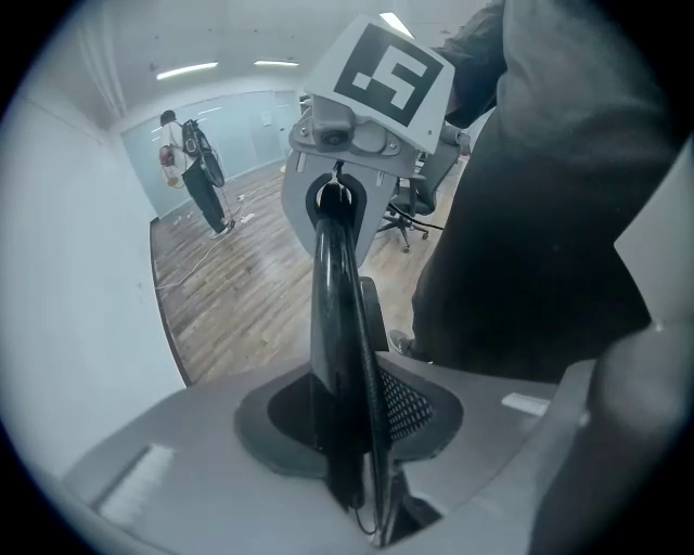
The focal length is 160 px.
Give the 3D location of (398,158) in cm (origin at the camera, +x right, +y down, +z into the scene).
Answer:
(4.5, -9.7, 11.9)

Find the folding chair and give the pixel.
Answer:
(425, 186)

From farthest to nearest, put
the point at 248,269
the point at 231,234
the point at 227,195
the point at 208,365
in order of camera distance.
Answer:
the point at 227,195
the point at 231,234
the point at 248,269
the point at 208,365

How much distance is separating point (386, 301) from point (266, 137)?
5.413 metres

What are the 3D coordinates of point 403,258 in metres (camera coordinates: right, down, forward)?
(0.551, -0.135, 1.480)

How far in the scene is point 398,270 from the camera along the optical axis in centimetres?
138.6

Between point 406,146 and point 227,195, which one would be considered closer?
point 406,146

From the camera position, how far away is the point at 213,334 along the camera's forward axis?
3.293ft

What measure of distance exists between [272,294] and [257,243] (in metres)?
0.782

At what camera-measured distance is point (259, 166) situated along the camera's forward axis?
4.029m

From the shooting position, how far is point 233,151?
125.77 inches

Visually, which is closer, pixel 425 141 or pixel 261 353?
pixel 425 141

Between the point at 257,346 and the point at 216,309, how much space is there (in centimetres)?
54.9

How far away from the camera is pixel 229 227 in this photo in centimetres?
197.7

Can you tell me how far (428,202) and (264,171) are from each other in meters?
4.492

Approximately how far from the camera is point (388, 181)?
0.422 ft

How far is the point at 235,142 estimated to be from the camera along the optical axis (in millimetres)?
3105

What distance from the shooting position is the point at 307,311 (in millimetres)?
1175
